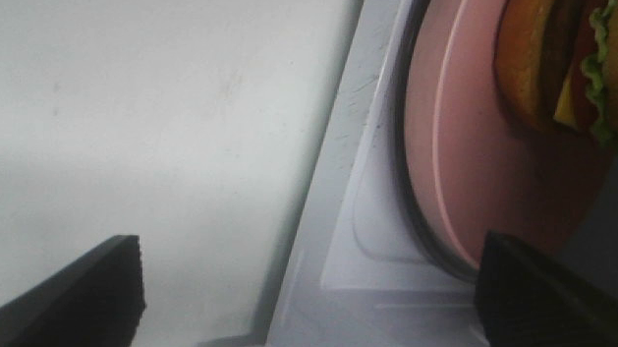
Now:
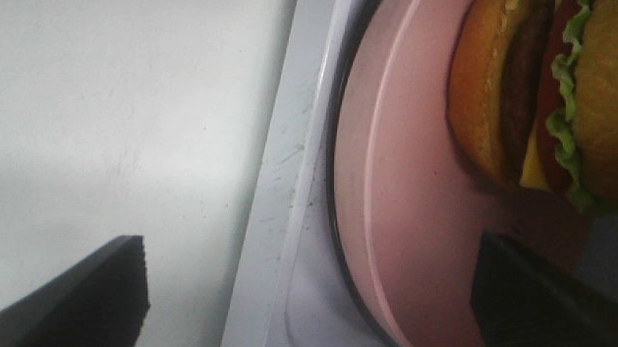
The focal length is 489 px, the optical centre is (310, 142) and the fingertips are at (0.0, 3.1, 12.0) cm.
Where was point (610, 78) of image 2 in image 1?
out of view
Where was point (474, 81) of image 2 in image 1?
[521, 32]
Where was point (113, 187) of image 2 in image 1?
[224, 100]
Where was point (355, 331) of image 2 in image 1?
[402, 242]
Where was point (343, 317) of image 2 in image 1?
[395, 227]
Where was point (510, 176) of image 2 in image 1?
[544, 116]
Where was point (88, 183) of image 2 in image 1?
[207, 94]
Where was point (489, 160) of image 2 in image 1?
[528, 100]
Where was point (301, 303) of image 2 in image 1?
[365, 207]
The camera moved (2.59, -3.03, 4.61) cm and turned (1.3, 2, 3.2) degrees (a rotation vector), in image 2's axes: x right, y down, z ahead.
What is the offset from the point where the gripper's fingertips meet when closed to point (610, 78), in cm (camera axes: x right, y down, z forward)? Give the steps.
Same point in image 1: out of view, so can't triangulate
Depth ≈ 17.7 cm
Right of the camera ≈ 10.7 cm
Down from the camera ≈ -2.3 cm
Offset = (right, down, depth) − fingertips = (10.7, -2.3, 17.7) − (0.0, 3.1, 12.0) = (10.7, -5.4, 5.7) cm
If I closed now, would that point be between the fingertips? no
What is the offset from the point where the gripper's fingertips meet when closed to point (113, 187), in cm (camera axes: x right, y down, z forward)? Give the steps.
Same point in image 1: (224, 100)
Lens distortion: small
With the camera's turn undone = (224, 100) rotated by (-1.3, -2, -3.2) degrees = (205, 116)
Parallax in x = 205 − 113 = 92 px
Pixels from centre = 205 − 310 = -105 px
Depth = (focal length × move right − pixels from centre × move ahead) / parallax = (489 × 2.59 − (-105) × 4.61) / 92 = (1266.51 − (-484.05)) / 92 = 1750.56 / 92 = 19.0 cm
Right of the camera = (x − centre x) × depth / focal length = (113 − 310) × 19.0 / 489 = -7.7 cm
Down from the camera = (y − centre y) × depth / focal length = (187 − 142) × 19.0 / 489 = 1.7 cm
Offset = (right, down, depth) − fingertips = (-7.7, 1.7, 19.0) − (0.0, 3.1, 12.0) = (-7.7, -1.4, 7.0) cm
If I closed now, would that point be between the fingertips? no
